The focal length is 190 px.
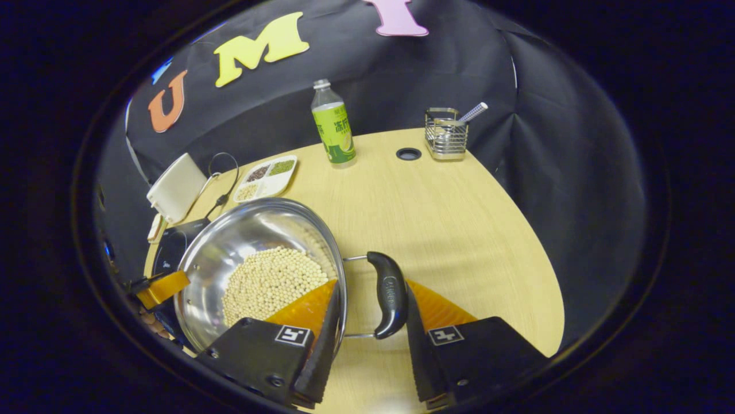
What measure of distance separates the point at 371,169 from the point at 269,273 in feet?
0.918

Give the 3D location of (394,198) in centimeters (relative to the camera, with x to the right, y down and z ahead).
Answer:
(4.1, -2.5, 30.1)

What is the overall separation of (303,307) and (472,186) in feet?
1.056

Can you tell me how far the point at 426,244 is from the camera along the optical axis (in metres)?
0.233

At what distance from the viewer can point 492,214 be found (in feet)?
0.801

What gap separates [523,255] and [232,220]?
1.382 feet

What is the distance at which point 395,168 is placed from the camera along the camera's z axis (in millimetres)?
358

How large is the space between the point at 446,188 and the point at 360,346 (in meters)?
0.294

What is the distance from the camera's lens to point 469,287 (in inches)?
7.08

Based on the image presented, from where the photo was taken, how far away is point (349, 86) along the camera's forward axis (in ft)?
1.478

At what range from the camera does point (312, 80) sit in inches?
16.37

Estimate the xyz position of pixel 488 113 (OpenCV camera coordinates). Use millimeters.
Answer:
(459, -424, 499)

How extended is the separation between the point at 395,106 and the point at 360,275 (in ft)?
1.893

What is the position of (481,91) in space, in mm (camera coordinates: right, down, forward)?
(406, -489, 433)

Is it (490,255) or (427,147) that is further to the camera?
(427,147)

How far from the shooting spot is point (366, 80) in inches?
17.29

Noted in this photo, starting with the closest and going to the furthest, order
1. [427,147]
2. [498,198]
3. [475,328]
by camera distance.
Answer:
[475,328] → [498,198] → [427,147]

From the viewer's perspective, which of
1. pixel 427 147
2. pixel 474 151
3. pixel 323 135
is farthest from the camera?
pixel 474 151

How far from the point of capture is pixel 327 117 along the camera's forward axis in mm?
288

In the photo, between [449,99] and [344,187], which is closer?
[344,187]

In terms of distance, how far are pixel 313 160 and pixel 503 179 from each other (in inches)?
32.37

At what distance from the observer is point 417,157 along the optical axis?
371 millimetres

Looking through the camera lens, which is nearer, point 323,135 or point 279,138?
point 323,135
